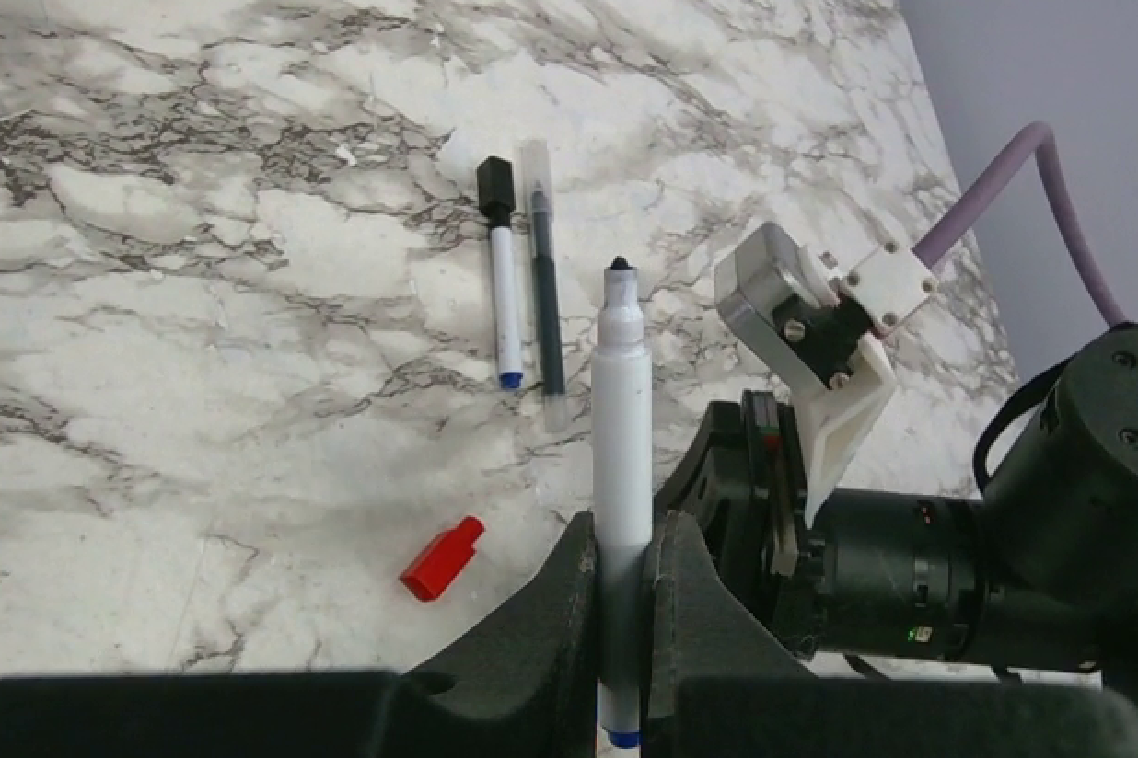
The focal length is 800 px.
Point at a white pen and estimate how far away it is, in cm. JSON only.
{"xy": [494, 173], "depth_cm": 34.6}
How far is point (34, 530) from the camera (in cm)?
21.2
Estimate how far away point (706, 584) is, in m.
0.10
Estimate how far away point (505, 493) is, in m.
0.32
